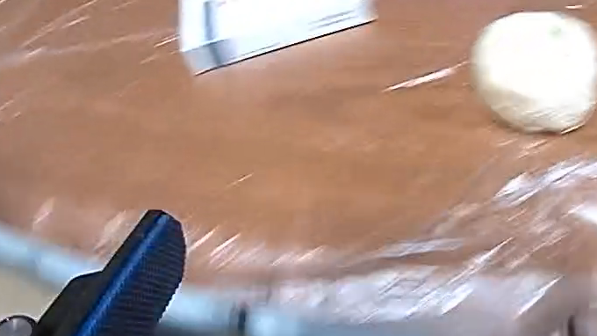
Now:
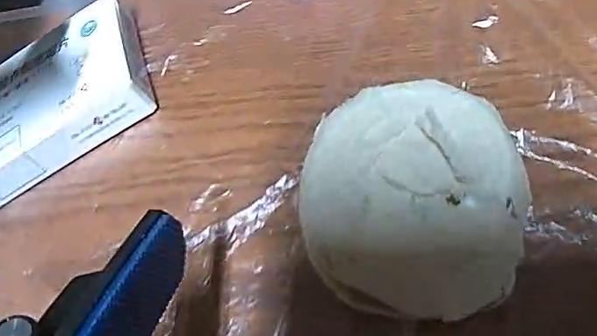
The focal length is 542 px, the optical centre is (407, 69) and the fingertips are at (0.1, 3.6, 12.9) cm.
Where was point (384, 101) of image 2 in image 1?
[529, 19]
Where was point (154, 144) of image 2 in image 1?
[366, 39]
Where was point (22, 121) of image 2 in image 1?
[266, 9]
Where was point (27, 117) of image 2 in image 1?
[271, 7]
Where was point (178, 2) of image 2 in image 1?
out of view
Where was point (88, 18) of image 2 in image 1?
out of view
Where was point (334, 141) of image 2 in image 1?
[498, 31]
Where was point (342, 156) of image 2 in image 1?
[506, 38]
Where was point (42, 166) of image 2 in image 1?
[277, 40]
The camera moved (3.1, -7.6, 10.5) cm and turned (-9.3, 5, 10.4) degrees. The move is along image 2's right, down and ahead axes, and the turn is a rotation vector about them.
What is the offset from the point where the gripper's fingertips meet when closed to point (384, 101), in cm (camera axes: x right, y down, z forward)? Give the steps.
In image 1: (529, 19)
Lens distortion: small
Without the rotation = (529, 19) rotated by (9.3, -5, -10.4) degrees = (464, -88)
Parallax in y = -88 − 101 = -189 px
Pixels from centre = -88 − 69 = -157 px
Depth = (focal length × move down − pixels from centre × move ahead) / parallax = (542 × (-7.6) − (-157) × 10.5) / (-189) = (-4119.2 − (-1648.5)) / (-189) = -2470.7 / (-189) = 13.1 cm
Right of the camera = (x − centre x) × depth / focal length = (384 − 407) × 13.1 / 542 = -0.6 cm
Down from the camera = (y − centre y) × depth / focal length = (101 − 69) × 13.1 / 542 = 0.8 cm
From the fingertips = (right, down, depth) − fingertips = (-0.6, 0.8, 13.1) − (0.1, 3.6, 12.9) = (-0.7, -2.8, 0.2) cm
Between the fingers? no
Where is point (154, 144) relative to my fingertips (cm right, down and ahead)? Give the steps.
In image 1: (366, 39)
Lens distortion: significant, but it mostly cancels in the depth
Without the rotation = (366, 39) rotated by (9.3, -5, -10.4) degrees = (304, -39)
Parallax in y = -39 − 144 = -183 px
Pixels from centre = -39 − 69 = -108 px
Depth = (focal length × move down − pixels from centre × move ahead) / parallax = (542 × (-7.6) − (-108) × 10.5) / (-183) = (-4119.2 − (-1134)) / (-183) = -2985.2 / (-183) = 16.3 cm
Right of the camera ≈ -8.3 cm
Down from the camera ≈ 2.5 cm
From the fingertips = (right, down, depth) − fingertips = (-8.3, 2.5, 16.3) − (0.1, 3.6, 12.9) = (-8.4, -1.1, 3.4) cm
Between the fingers? no
